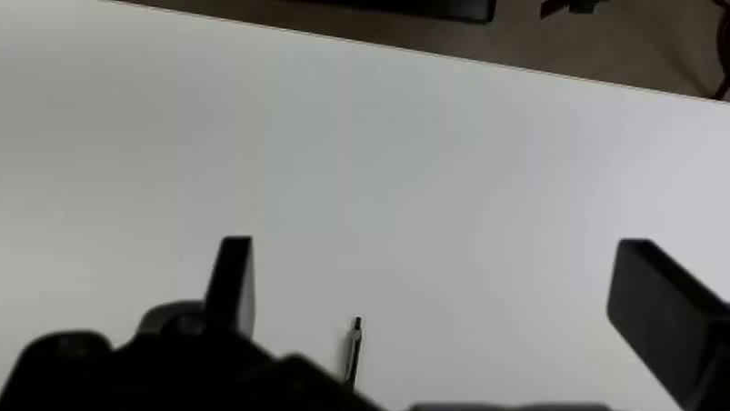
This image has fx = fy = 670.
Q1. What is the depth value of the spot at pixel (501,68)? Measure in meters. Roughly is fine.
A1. About 0.61 meters.

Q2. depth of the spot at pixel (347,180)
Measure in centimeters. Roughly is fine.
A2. The camera is 62 centimeters from the spot at pixel (347,180).

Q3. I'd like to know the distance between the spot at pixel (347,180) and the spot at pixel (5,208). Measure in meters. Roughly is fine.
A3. My estimate is 0.33 meters.

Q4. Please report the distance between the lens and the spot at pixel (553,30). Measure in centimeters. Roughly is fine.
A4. Close to 144 centimeters.

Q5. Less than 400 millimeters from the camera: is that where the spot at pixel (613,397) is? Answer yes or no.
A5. no

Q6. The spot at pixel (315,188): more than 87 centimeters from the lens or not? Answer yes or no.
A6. no

